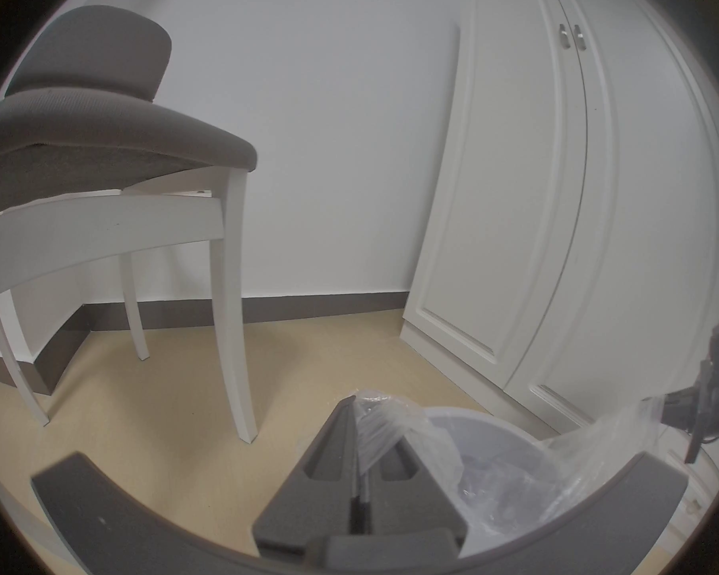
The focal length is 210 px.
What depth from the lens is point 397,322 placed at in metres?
0.878

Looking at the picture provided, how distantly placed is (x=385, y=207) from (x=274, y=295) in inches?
20.27

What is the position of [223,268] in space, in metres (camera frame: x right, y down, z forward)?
(-0.138, -0.020, 0.186)

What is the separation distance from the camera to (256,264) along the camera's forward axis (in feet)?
1.920

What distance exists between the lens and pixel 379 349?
0.662 m

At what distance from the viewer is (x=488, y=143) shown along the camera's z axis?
42.3 centimetres

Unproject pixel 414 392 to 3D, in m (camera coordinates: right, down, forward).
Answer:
(0.148, 0.279, 0.498)

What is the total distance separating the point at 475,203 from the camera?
481 mm

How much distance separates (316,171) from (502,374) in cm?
76.6

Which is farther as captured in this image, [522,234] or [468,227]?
[468,227]

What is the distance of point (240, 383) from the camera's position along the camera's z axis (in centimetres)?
24.3

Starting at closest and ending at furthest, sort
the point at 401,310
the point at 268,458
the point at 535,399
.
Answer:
the point at 268,458 < the point at 535,399 < the point at 401,310

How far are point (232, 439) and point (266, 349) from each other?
0.923 ft

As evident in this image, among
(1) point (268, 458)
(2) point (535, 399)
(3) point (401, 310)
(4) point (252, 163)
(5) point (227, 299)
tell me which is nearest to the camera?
(4) point (252, 163)

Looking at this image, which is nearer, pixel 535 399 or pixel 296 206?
pixel 535 399

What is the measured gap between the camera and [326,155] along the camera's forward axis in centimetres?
56.9

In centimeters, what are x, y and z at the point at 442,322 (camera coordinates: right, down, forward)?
(25.0, 10.3, 58.6)

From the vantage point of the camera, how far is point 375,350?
653 millimetres

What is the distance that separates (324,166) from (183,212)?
557 mm

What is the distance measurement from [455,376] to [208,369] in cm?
67.7

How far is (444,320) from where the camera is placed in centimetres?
57.9

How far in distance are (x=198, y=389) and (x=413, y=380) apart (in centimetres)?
54.8

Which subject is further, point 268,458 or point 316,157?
point 316,157
